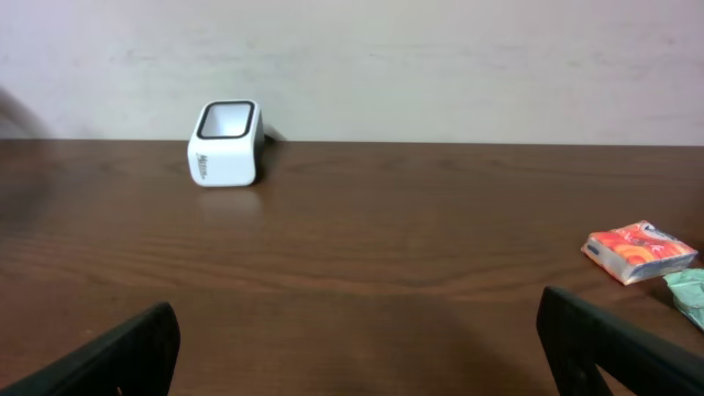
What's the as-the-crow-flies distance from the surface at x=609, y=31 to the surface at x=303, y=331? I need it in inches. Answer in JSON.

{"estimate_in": 22.1}

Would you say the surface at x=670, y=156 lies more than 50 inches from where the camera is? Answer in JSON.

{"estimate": false}

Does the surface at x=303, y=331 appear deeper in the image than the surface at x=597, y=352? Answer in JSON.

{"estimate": true}

